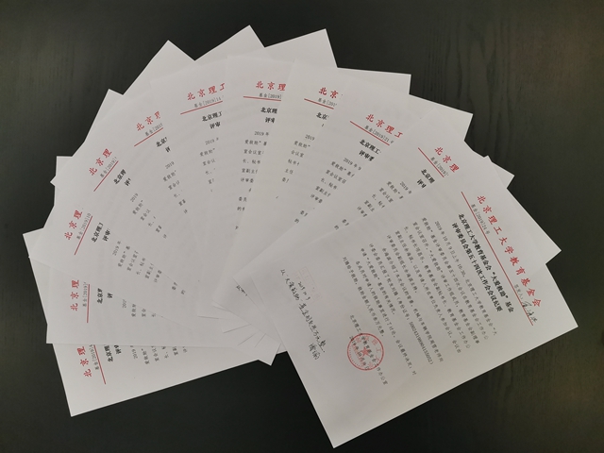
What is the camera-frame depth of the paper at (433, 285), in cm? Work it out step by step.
Edge pixels: (293, 359), (531, 240)
Real size across the line of sight ≈ 29.4 cm
Size in pixels = √((531 - 293)² + (359 - 240)²) = 266 px
Focal length ≈ 450 px
Depth = focal length × real size / size in pixels = 450 × 29.4 / 266 = 49.7 cm
